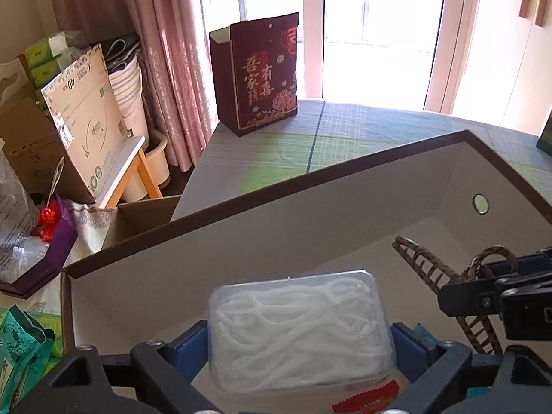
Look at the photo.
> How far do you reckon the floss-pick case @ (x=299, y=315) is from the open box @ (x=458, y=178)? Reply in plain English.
~0.232 m
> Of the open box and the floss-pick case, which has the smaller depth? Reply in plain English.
The floss-pick case is nearer the lens.
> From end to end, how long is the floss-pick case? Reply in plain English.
It comes to about 0.080 m.
